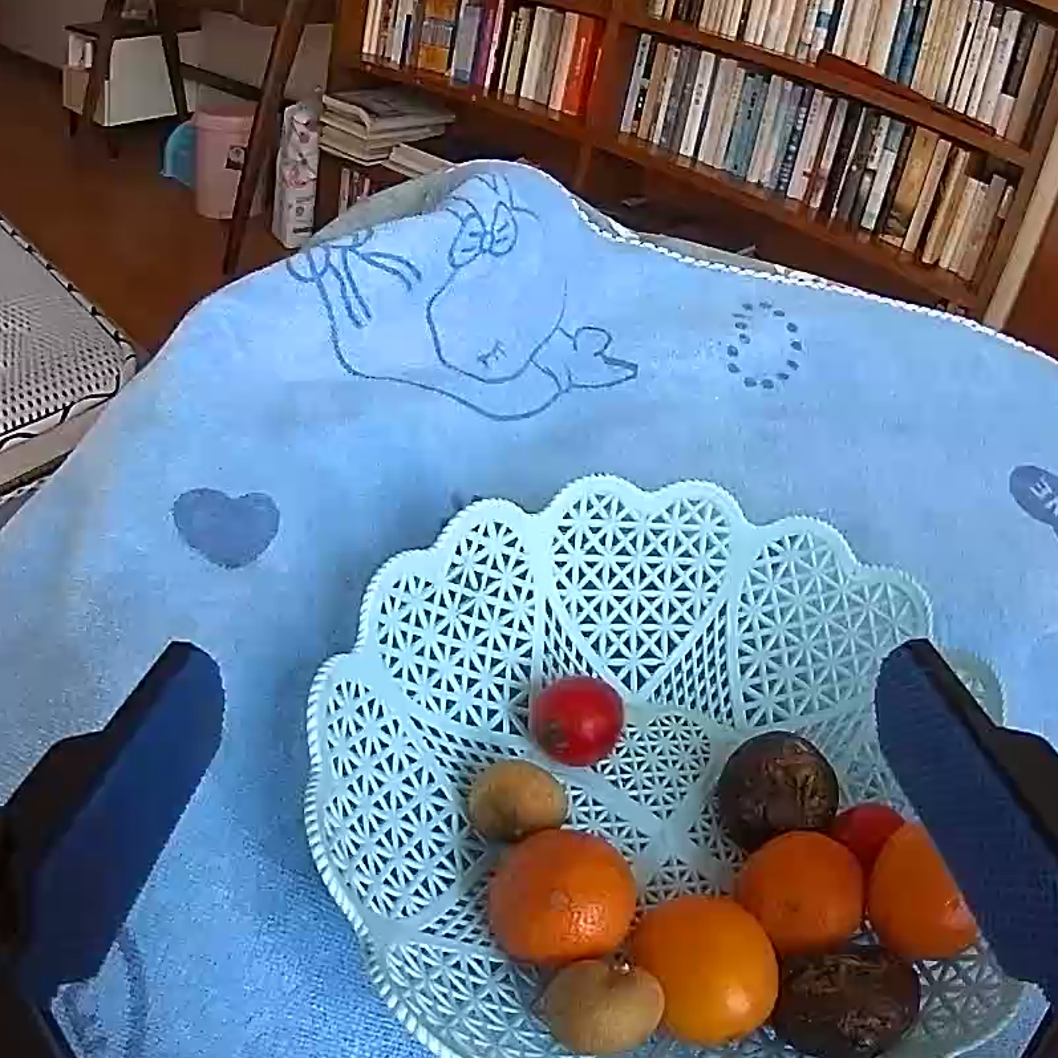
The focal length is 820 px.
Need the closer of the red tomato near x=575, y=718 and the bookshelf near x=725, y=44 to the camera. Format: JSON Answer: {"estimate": "red tomato"}
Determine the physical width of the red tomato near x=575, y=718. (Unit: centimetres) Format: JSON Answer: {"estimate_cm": 3.0}
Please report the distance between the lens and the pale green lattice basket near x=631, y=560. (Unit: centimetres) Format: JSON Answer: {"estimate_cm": 28.1}
